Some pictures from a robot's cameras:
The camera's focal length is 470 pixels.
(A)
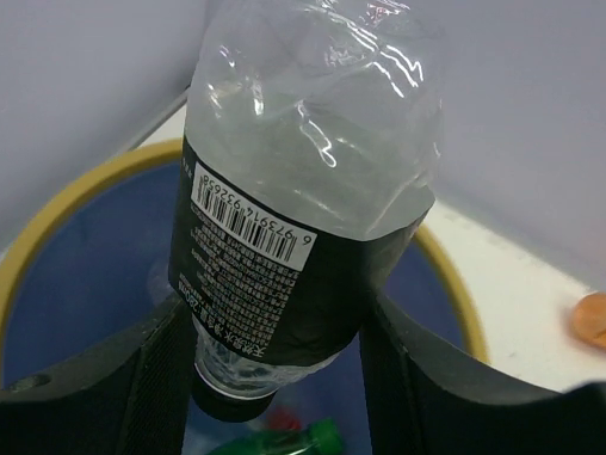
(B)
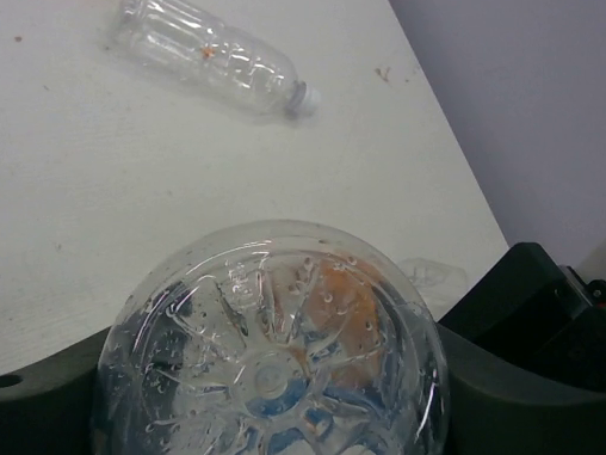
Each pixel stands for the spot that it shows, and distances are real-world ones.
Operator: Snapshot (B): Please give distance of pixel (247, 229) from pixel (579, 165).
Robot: about 464 mm
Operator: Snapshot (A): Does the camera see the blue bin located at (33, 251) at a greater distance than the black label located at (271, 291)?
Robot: yes
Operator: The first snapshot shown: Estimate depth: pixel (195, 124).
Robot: about 105 mm
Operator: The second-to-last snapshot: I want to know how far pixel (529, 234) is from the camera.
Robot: about 712 mm
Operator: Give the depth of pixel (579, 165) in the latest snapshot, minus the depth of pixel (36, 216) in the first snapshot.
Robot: 385 mm
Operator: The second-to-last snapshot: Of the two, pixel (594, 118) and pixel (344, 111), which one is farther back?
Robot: pixel (594, 118)
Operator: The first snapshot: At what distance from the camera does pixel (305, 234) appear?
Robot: about 100 mm
